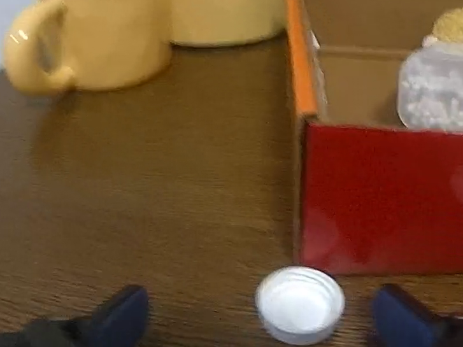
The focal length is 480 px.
Going from the top of the image toward the bottom, which do you get to later: the yellow mug or the white bottle cap seen at (298, 312)? the white bottle cap
Moving at the same steady speed straight from the camera, which could the gripper reach last, the white bottle cap seen at (298, 312) or the yellow mug? the yellow mug
If the arm drove the camera straight at either of the yellow mug or the white bottle cap seen at (298, 312) at the same speed, which would leave more time to stop before impact? the yellow mug
Cutting the print down the middle and keeping only the right piece, would you still have most of the yellow mug? no
Would a person facing the camera need to reach to their right to get the yellow mug? yes
When packing a bag, which of the yellow mug or the white bottle cap seen at (298, 312) is the bulkier item to fit in? the yellow mug
